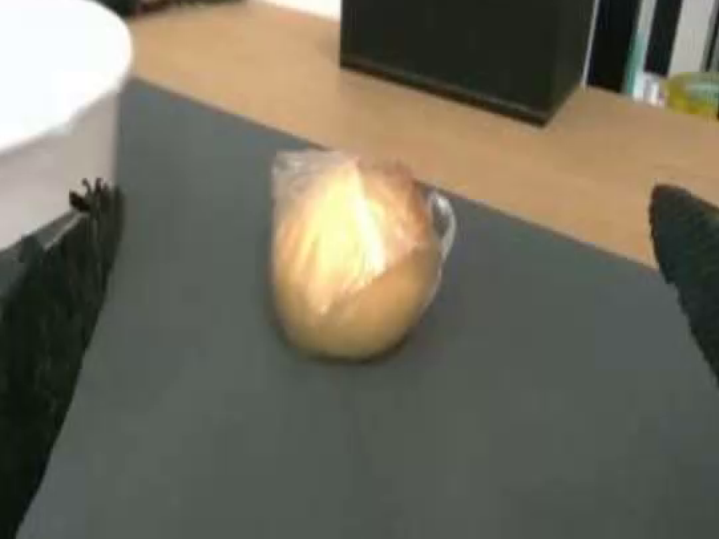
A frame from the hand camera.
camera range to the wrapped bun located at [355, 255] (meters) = 0.280
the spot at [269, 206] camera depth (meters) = 0.412
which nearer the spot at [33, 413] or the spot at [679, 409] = spot at [33, 413]
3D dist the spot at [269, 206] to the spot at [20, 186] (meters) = 0.196
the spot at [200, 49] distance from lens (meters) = 0.630
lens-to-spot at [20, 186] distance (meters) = 0.227
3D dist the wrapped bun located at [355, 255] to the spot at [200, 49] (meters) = 0.416
